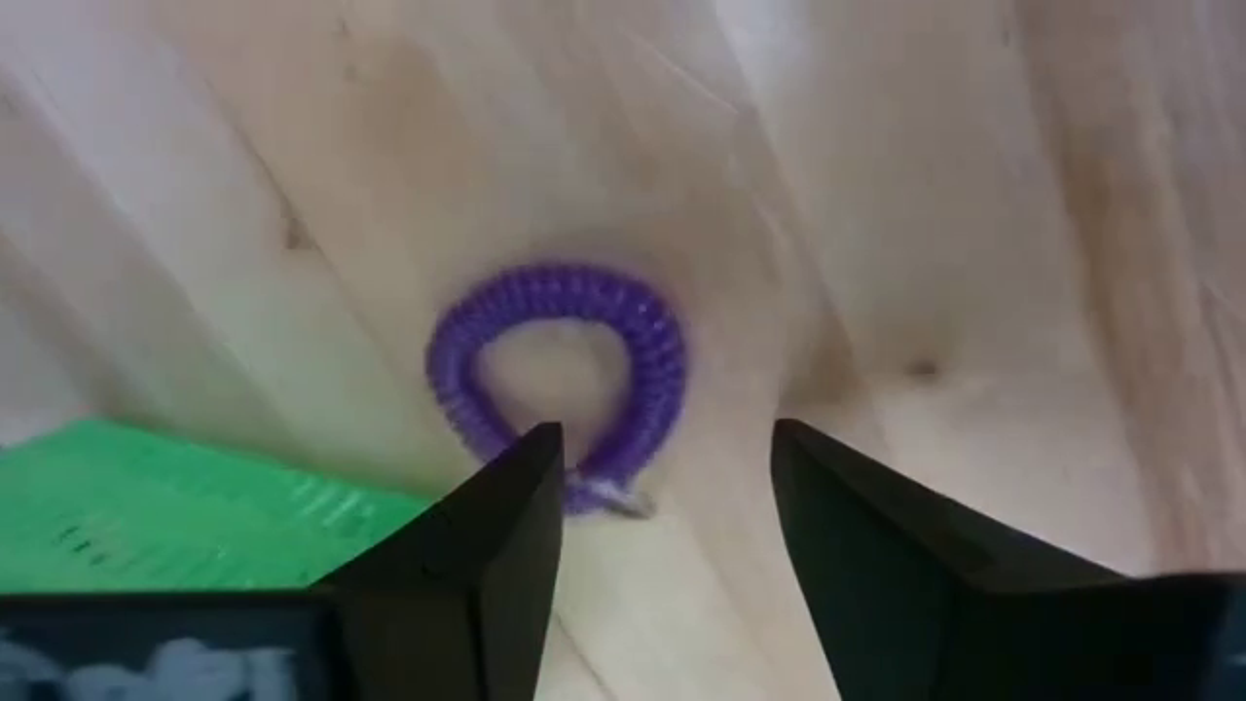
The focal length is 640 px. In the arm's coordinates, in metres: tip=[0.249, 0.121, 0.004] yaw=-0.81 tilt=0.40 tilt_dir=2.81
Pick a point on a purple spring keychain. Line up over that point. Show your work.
Purple spring keychain: pixel (559, 390)
Spot straight below the gripper: (699, 419)
Offset right in the picture ≈ -0.028 m
Offset up in the picture ≈ 0.001 m
Picture right, in the arm's axes = (cos(yaw), sin(yaw)) = (cos(-0.81), sin(-0.81)) = (0.689, -0.724)
Picture up, in the arm's axes = (-sin(yaw), cos(yaw)) = (0.724, 0.689)
Move = offset right × picture right + offset up × picture up = -0.028 × (0.689, -0.724) + 0.001 × (0.724, 0.689) = (-0.019, 0.021) m
New position = tip + move = (0.249, 0.121) + (-0.019, 0.021) = (0.230, 0.142) m
Length of the move = √((-0.019)² + 0.021²) = 0.028 m
Lined up before moving (within 0.02 m)? 0.028 ≥ 0.02, so no
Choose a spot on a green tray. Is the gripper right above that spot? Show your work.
Green tray: pixel (176, 518)
Spot straight below the gripper: (699, 419)
Offset right in the picture ≈ -0.112 m
Offset up in the picture ≈ -0.035 m
Picture right, in the arm's axes = (cos(yaw), sin(yaw)) = (cos(-0.81), sin(-0.81)) = (0.689, -0.724)
Picture up, in the arm's axes = (-sin(yaw), cos(yaw)) = (0.724, 0.689)
Move = offset right × picture right + offset up × picture up = -0.112 × (0.689, -0.724) + (-0.035) × (0.724, 0.689) = (-0.103, 0.057) m
New position = tip + move = (0.249, 0.121) + (-0.103, 0.057) = (0.146, 0.178) m
Length of the move = √((-0.103)² + 0.057²) = 0.118 m
Lined up (within 0.02 m)? 0.118 ≥ 0.02, so no
